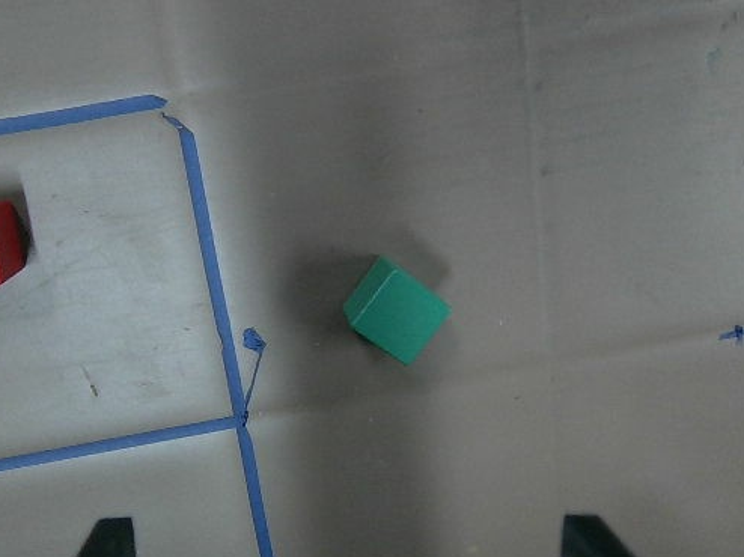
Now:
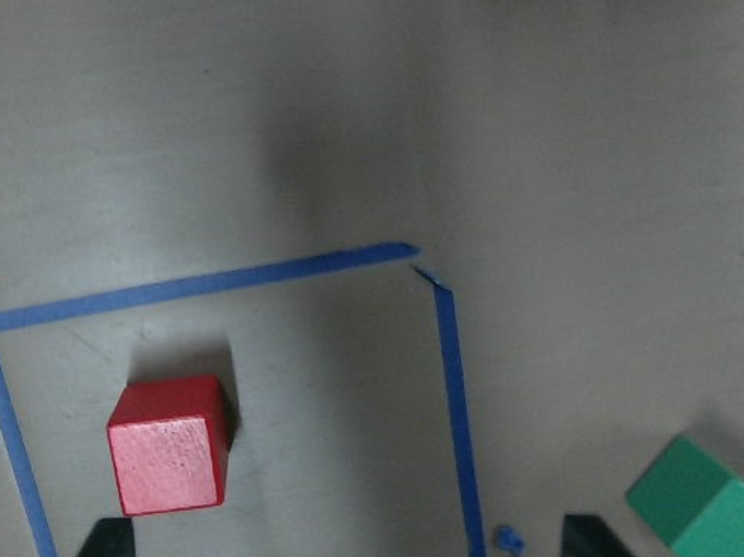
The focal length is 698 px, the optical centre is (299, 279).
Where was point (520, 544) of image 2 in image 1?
[262, 344]
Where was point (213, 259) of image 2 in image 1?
[3, 107]
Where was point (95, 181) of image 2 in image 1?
out of view
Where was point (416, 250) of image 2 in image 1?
[164, 101]
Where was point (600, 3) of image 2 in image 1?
out of view
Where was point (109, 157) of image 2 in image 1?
out of view
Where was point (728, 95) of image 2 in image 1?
out of view
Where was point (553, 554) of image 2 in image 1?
[290, 355]
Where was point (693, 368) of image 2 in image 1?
[385, 201]
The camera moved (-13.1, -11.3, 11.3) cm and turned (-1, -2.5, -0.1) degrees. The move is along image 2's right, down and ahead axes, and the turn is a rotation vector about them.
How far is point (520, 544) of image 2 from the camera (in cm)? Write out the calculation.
In image 1: (262, 344)
Lens distortion: small
With the camera's turn undone = (262, 344) rotated by (1, 2.5, 0.1) degrees = (292, 332)
Parallax in x = 292 - 520 = -228 px
Pixels from centre = 292 - 299 = -7 px
Depth = (focal length * move right - pixels from centre * move ahead) / parallax = (698 * (-13.1) - (-7) * 11.3) / (-228) = (-9143.8 - (-79.1)) / (-228) = -9064.7 / (-228) = 39.8 cm
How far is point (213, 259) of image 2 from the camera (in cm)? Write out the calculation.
In image 1: (3, 107)
Lens distortion: small
With the camera's turn undone = (3, 107) rotated by (1, 2.5, 0.1) degrees = (37, 97)
Parallax in x = 37 - 213 = -176 px
Pixels from centre = 37 - 299 = -262 px
Depth = (focal length * move right - pixels from centre * move ahead) / parallax = (698 * (-13.1) - (-262) * 11.3) / (-176) = (-9143.8 - (-2960.6)) / (-176) = -6183.2 / (-176) = 35.1 cm
